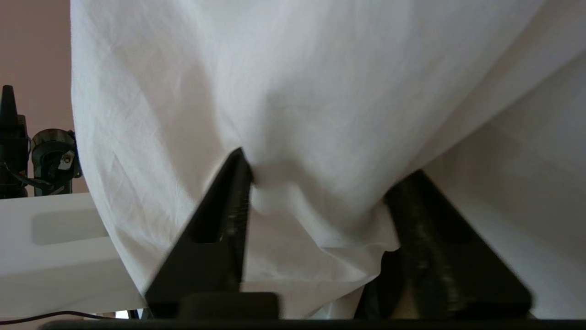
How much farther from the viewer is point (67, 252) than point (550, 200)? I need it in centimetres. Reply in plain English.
It's 23.5 cm deeper.
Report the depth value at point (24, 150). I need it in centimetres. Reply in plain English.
Close to 55.0 cm.
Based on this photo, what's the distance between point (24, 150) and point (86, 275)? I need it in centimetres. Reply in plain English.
My estimate is 36.6 cm.
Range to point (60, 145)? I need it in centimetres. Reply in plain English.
Point (60, 145) sits about 58.6 cm away.
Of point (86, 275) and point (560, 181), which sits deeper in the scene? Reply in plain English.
Point (86, 275) is more distant.
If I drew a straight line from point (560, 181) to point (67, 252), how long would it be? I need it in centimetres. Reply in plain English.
~44.3 cm
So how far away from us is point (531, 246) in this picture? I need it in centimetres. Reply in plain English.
About 11.6 cm.
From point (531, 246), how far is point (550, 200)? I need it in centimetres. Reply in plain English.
It's about 2.0 cm.
